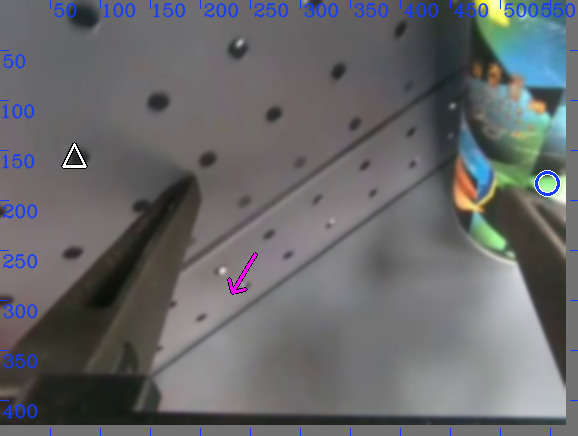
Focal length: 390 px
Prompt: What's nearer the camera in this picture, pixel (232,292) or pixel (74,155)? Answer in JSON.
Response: {"answer": "pixel (74,155)"}

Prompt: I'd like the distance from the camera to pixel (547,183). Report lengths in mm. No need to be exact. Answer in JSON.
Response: {"answer_mm": 118}

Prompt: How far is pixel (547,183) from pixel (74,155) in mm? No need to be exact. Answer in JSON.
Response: {"answer_mm": 143}

